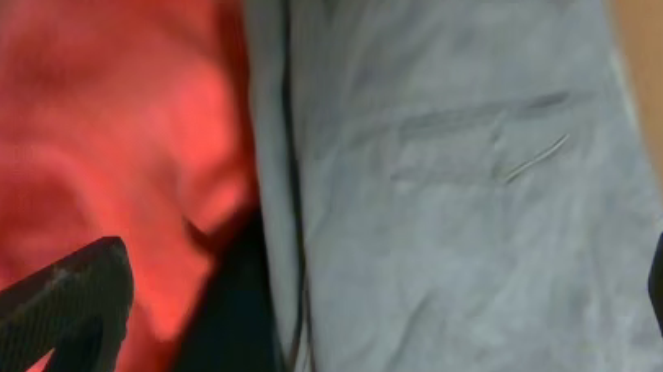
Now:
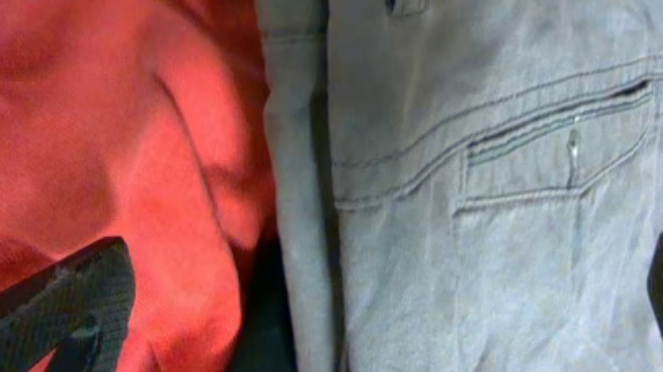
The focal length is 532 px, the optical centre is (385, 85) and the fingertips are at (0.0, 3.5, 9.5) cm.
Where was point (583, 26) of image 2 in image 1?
[497, 49]
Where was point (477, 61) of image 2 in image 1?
[403, 64]
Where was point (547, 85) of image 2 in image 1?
[468, 90]
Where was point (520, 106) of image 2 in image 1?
[443, 103]
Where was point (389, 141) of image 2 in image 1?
[333, 109]
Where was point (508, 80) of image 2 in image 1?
[432, 82]
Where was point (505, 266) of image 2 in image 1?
[439, 230]
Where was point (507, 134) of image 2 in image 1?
[433, 123]
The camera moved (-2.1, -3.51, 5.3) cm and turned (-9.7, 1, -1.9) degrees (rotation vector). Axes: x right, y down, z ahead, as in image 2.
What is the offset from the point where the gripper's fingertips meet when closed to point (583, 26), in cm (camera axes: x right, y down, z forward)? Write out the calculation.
In image 1: (497, 49)
Lens distortion: small
Corrected for the turn = (497, 49) rotated by (9.7, -1, 1.9) degrees = (493, -39)
Disparity in x = 493 - 583 = -90 px
Pixels from centre = 493 - 385 = 108 px
Depth = (focal length · move right - pixels from centre · move ahead) / disparity = (532 · (-2.1) - 108 · 5.3) / (-90) = (-1117.2 - 572.4) / (-90) = -1689.6 / (-90) = 18.8 cm
Right of the camera = (x - centre x) · depth / focal length = (583 - 385) · 18.8 / 532 = 7.0 cm
Down from the camera = (y - centre y) · depth / focal length = (26 - 85) · 18.8 / 532 = -2.1 cm
Offset = (right, down, depth) - fingertips = (7.0, -2.1, 18.8) - (0.0, 3.5, 9.5) = (7.0, -5.6, 9.3) cm
Between the fingers? no
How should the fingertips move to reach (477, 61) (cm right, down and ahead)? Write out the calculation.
In image 1: (403, 64)
Lens distortion: small
Corrected for the turn = (403, 64) rotated by (9.7, -1, 1.9) degrees = (396, -27)
Disparity in y = -27 - 61 = -88 px
Pixels from centre = -27 - 85 = -112 px
Depth = (focal length · move down - pixels from centre · move ahead) / disparity = (532 · (-3.51) - (-112) · 5.3) / (-88) = (-1867.32 - (-593.6)) / (-88) = -1273.72 / (-88) = 14.5 cm
Right of the camera = (x - centre x) · depth / focal length = (477 - 385) · 14.5 / 532 = 2.5 cm
Down from the camera = (y - centre y) · depth / focal length = (61 - 85) · 14.5 / 532 = -0.7 cm
Offset = (right, down, depth) - fingertips = (2.5, -0.7, 14.5) - (0.0, 3.5, 9.5) = (2.5, -4.2, 5.0) cm
Between the fingers? no
